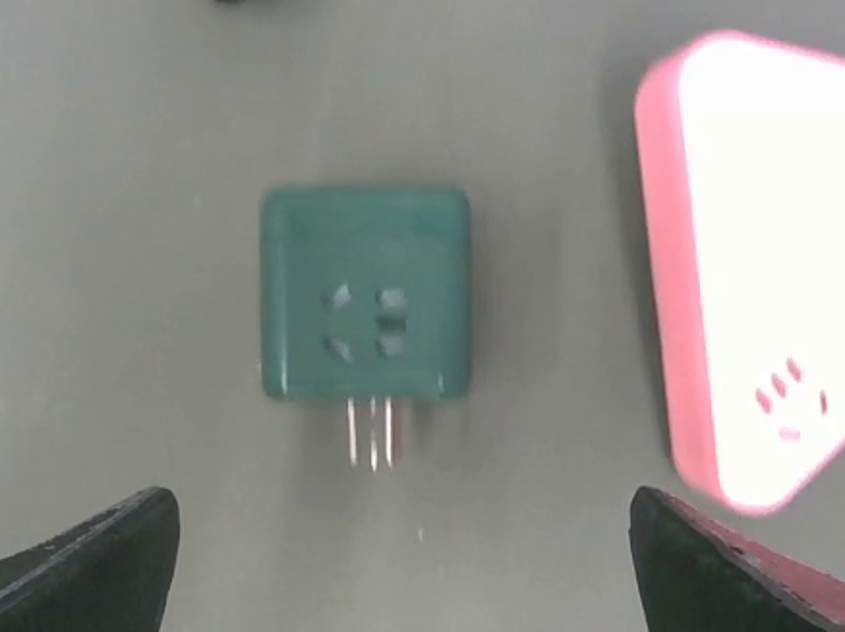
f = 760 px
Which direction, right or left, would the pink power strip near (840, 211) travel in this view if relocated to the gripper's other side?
left
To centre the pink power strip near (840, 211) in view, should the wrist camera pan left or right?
right
